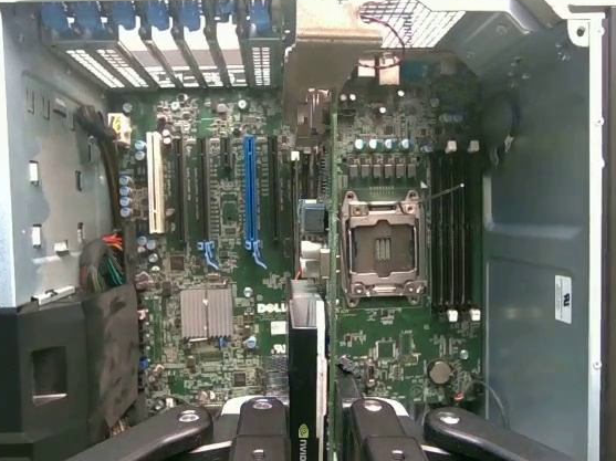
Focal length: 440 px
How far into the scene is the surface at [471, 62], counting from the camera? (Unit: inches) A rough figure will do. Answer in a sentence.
The surface at [471, 62] is at a depth of 13 inches.
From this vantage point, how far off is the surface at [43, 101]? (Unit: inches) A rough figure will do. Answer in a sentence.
The camera is separated from the surface at [43, 101] by 11 inches.
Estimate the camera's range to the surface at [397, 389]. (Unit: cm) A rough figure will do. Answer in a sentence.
From where the picture was taken, the surface at [397, 389] is about 40 centimetres away.
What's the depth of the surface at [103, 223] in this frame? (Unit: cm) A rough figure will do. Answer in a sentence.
The range from the camera to the surface at [103, 223] is 35 centimetres.
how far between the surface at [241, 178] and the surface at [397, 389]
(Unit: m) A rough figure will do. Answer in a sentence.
Between the surface at [241, 178] and the surface at [397, 389], the distance is 0.24 metres.
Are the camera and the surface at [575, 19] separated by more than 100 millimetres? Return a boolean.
True
